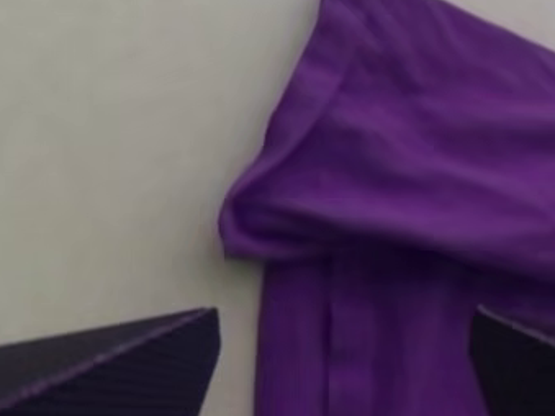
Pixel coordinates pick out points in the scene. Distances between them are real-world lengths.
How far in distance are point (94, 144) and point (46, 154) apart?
0.02 meters

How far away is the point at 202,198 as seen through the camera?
0.21 m

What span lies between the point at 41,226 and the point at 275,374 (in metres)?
0.10

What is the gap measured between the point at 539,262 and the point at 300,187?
0.345ft

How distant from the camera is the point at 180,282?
20.1 cm

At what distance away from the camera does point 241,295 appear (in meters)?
0.20

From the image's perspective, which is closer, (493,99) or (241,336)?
(241,336)

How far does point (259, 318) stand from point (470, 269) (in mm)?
88

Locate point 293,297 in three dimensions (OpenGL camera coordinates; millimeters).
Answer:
(6, -33, -206)

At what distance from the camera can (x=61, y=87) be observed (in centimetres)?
20.4

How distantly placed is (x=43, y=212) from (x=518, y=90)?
0.688 ft

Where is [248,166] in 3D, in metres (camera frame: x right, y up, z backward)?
(-0.011, 0.016, -0.216)

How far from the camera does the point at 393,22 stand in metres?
0.22

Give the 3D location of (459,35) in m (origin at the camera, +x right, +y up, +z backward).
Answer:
(0.081, 0.078, -0.236)

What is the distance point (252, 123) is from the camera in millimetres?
220

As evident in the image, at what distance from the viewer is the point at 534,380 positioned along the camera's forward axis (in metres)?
0.08

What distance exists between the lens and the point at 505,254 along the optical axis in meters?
0.21

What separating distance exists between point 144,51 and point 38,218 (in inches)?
3.04

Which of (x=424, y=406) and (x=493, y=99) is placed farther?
(x=493, y=99)

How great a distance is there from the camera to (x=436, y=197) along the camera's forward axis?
211mm
